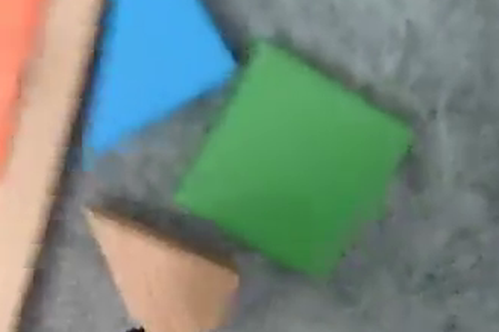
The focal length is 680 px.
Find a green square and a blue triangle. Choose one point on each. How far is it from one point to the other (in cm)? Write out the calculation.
Green square: at (296, 156), depth ≈ 13.3 cm
Blue triangle: at (149, 40), depth ≈ 12.6 cm
Gap in the image plane ≈ 3.5 cm
Depth gap = 13.3 - 12.6 = 0.7 cm
Straight-line distance = sqrt(gap in the image plane^2 + depth gap^2) = sqrt(3.5^2 + 0.7^2) = 3.6 cm
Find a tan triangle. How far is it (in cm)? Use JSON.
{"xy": [158, 278], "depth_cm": 13.8}
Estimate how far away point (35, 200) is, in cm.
13.2
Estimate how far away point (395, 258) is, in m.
0.15
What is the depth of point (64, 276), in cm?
14.5
